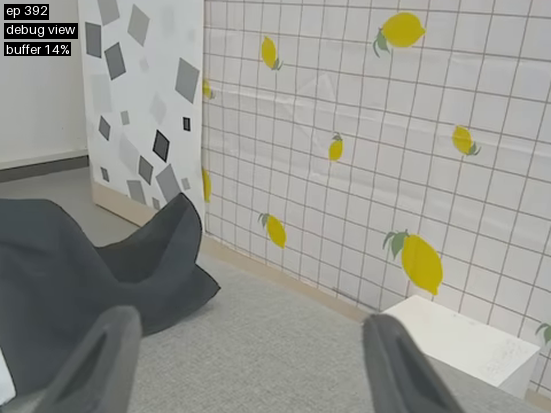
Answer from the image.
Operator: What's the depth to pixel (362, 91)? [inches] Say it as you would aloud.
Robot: Thirty-eight inches
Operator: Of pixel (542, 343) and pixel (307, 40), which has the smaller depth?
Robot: Pixel (542, 343)
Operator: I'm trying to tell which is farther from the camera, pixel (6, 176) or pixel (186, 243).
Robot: Pixel (6, 176)
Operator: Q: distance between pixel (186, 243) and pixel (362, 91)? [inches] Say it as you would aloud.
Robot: Twenty-four inches
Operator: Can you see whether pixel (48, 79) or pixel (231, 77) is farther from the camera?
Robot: Pixel (48, 79)
